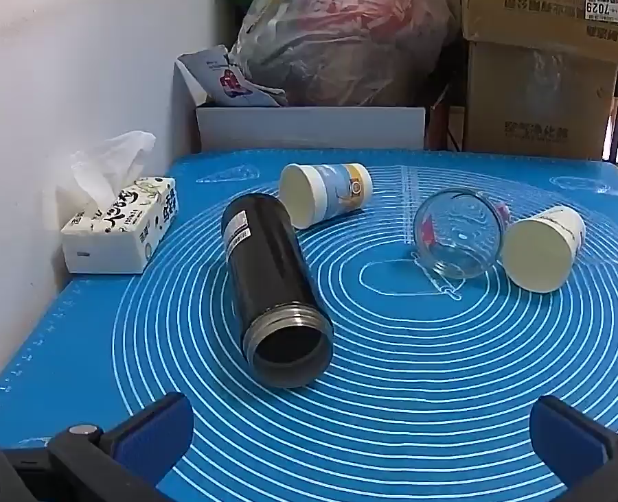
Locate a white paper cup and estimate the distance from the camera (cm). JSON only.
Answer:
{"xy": [542, 247], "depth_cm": 41.2}

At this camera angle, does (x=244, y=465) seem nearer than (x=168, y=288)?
Yes

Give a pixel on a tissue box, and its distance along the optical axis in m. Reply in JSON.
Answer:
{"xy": [119, 227], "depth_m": 0.478}

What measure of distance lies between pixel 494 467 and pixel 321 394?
5.09 inches

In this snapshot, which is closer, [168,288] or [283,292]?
[283,292]

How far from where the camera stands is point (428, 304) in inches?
17.01

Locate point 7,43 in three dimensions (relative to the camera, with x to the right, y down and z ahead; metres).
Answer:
(-0.280, -0.191, 0.383)

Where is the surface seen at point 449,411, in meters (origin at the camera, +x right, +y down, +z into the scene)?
(0.094, 0.109, 0.326)

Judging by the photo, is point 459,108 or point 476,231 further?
point 459,108

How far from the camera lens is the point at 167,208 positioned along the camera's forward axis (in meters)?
0.571

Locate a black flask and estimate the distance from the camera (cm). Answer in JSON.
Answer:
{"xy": [274, 289], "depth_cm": 35.7}

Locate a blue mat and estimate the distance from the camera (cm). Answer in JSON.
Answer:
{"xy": [432, 378], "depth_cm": 35.5}

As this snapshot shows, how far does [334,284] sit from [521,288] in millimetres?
173

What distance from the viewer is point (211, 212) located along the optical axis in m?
0.614

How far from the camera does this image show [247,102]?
0.775 metres

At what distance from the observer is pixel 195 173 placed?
72.8cm

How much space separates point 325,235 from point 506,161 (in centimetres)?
34.0

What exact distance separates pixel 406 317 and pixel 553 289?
136 millimetres

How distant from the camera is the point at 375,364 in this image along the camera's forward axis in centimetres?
37.3

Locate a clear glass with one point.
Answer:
(456,234)

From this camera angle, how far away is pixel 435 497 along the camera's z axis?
267mm

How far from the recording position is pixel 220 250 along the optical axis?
534 mm
